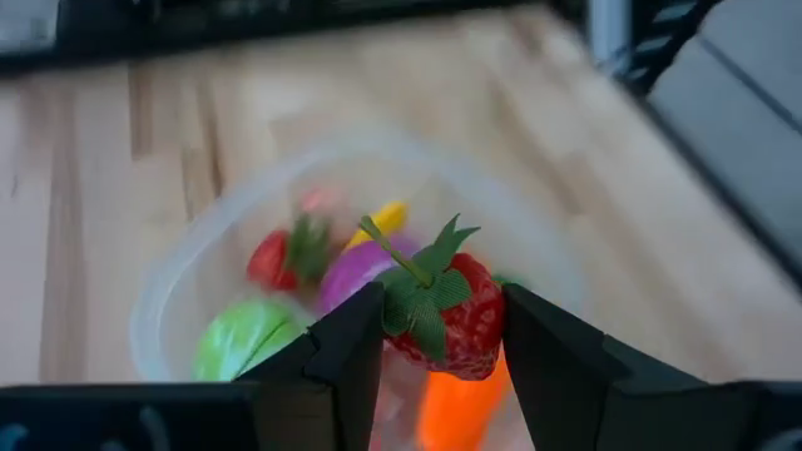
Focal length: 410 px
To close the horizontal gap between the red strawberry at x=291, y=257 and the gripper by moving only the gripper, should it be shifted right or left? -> left
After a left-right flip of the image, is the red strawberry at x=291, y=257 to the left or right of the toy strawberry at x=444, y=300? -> right
